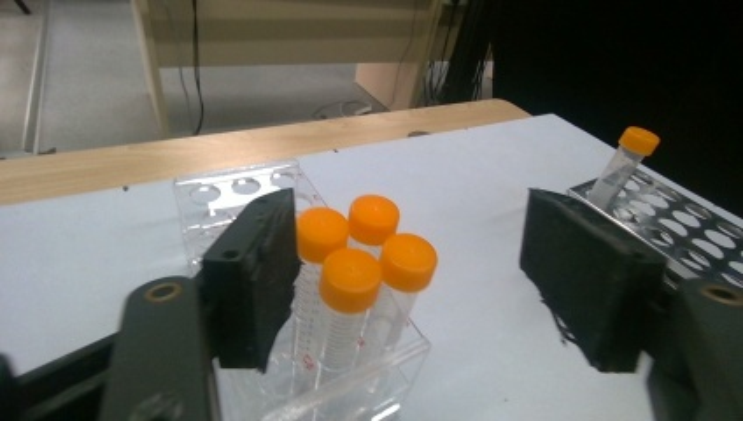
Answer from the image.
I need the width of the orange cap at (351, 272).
0.020 m.
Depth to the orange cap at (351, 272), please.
0.127 m.
